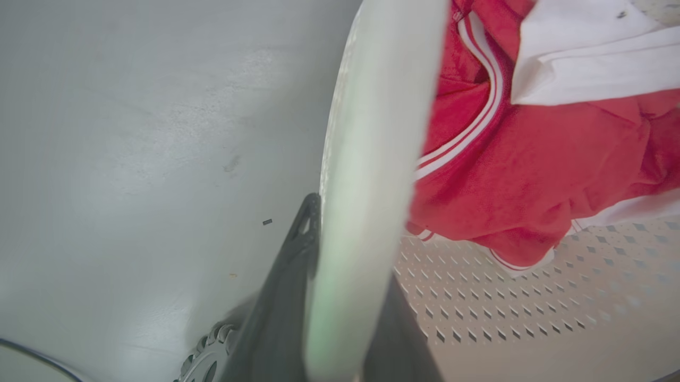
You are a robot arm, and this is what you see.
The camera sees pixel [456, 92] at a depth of 6.9 inches.
